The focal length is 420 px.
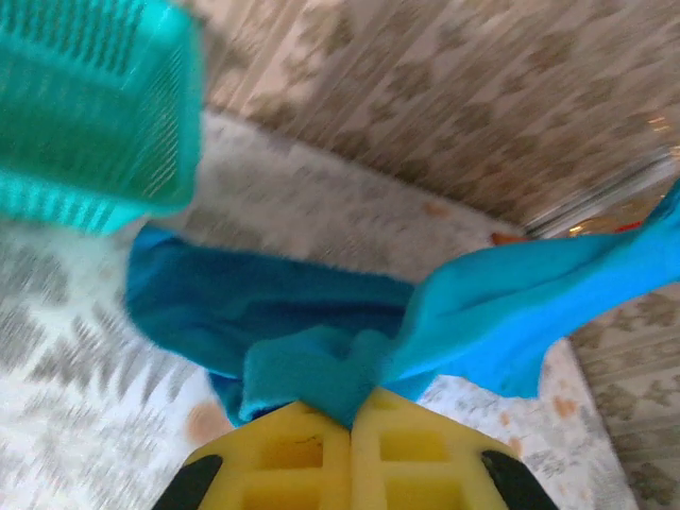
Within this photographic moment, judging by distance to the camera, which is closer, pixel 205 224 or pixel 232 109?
pixel 205 224

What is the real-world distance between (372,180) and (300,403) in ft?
2.033

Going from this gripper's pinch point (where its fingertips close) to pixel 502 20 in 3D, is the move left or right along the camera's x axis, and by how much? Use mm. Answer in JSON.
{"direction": "right", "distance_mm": 193}

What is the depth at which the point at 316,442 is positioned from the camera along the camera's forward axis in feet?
0.232

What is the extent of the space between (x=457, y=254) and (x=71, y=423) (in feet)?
1.979

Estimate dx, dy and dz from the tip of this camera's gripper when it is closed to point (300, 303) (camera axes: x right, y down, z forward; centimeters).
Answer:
(-4.9, 1.7, 35.5)

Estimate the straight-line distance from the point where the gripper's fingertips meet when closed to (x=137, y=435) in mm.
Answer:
294

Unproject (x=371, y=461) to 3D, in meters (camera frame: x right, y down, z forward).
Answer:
(0.004, 0.031, 0.061)

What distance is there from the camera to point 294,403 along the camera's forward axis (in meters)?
0.081

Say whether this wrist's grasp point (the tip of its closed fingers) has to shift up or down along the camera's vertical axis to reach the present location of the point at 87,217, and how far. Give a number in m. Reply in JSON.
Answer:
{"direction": "up", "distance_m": 0.065}

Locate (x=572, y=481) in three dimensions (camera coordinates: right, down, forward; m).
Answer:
(0.350, 0.346, 0.627)

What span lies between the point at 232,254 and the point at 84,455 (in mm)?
215

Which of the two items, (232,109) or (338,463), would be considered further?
(232,109)

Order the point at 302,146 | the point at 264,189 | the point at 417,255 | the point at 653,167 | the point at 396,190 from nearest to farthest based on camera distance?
the point at 264,189 → the point at 302,146 → the point at 417,255 → the point at 396,190 → the point at 653,167

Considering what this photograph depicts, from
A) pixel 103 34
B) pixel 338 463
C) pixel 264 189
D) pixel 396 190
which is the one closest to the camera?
pixel 338 463

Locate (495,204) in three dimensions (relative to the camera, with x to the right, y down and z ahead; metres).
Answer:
(0.323, -0.109, 0.879)

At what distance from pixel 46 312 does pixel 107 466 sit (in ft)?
0.413

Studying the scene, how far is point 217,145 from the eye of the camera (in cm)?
50.7

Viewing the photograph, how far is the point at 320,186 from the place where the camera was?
591 millimetres

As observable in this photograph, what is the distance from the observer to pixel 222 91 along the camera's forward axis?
0.526 metres

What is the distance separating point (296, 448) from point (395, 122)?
60.6cm

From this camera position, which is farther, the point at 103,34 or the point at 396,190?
the point at 396,190

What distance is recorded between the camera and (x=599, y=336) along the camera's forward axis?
848 millimetres

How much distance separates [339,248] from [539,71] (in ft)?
1.247

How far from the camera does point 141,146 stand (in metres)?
0.408

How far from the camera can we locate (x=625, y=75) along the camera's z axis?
24.19 inches

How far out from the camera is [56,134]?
38.3 centimetres
